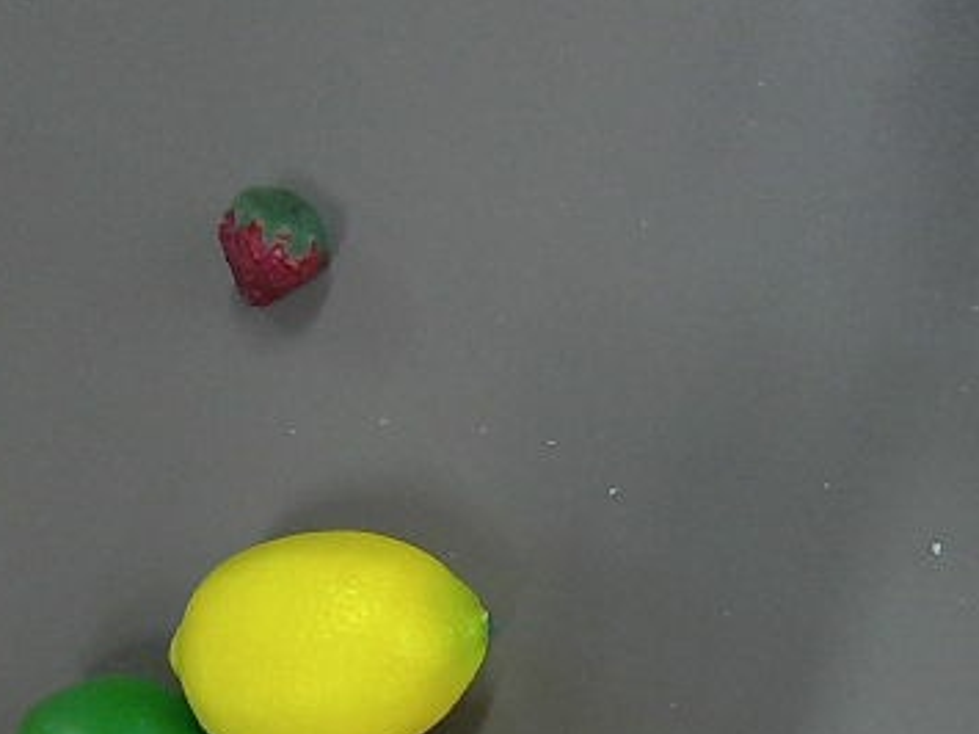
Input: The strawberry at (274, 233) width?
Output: 1.2 inches
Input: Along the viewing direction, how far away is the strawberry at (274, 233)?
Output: 15.1 inches
